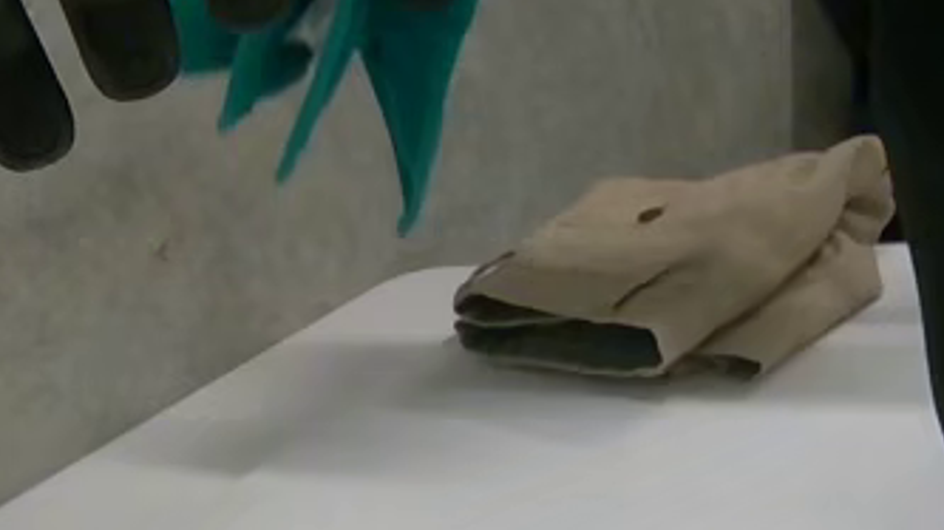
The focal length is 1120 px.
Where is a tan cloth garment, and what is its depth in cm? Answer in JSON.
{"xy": [721, 273], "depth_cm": 60.2}
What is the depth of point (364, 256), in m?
0.980
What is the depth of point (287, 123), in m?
0.906
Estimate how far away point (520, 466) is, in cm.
57.0
